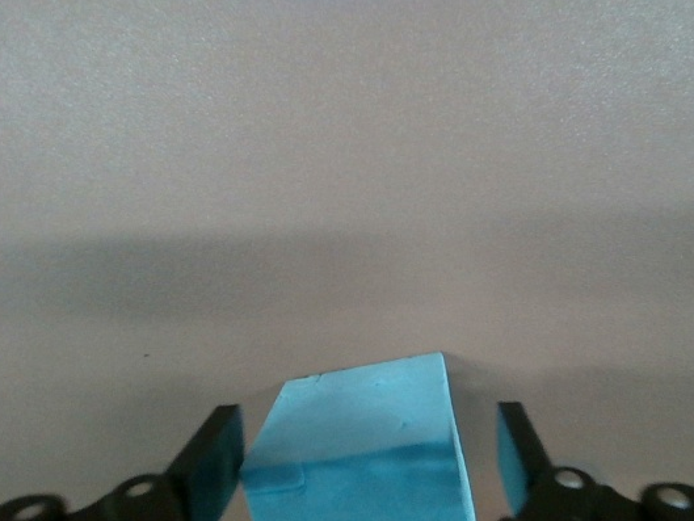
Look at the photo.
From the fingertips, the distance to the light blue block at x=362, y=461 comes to 1.4 inches.
